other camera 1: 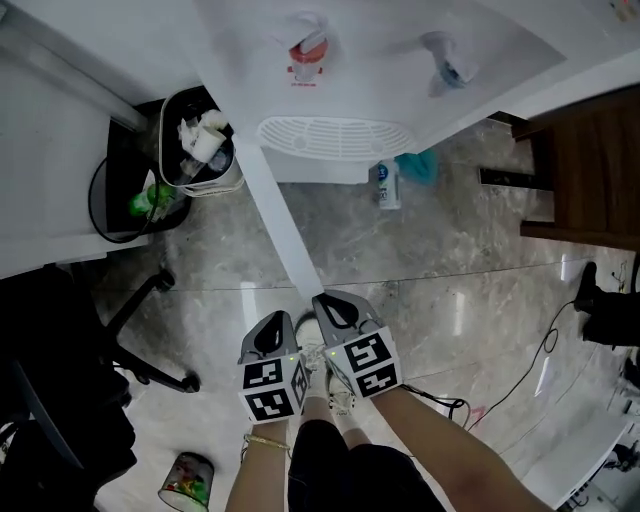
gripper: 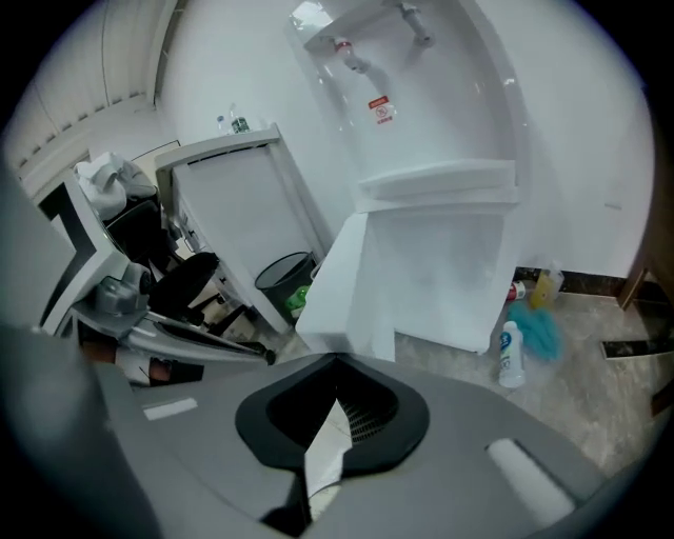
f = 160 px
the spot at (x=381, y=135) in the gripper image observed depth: 207 mm
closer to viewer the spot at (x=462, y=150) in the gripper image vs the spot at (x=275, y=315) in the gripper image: The spot at (x=462, y=150) in the gripper image
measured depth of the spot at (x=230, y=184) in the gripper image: 472 mm
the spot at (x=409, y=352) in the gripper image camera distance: 409 mm
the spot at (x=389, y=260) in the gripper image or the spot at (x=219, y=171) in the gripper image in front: The spot at (x=389, y=260) in the gripper image
